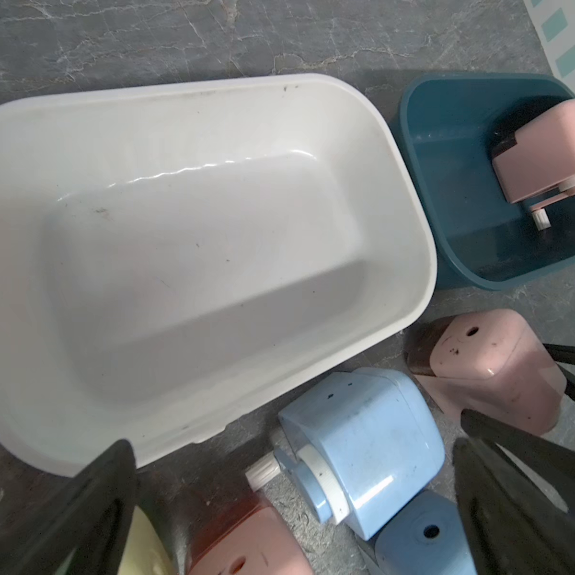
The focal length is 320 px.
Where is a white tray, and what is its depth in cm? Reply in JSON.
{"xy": [182, 240], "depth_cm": 22.0}
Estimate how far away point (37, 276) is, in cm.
18.7
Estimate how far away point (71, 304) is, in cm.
19.0
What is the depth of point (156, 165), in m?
0.214
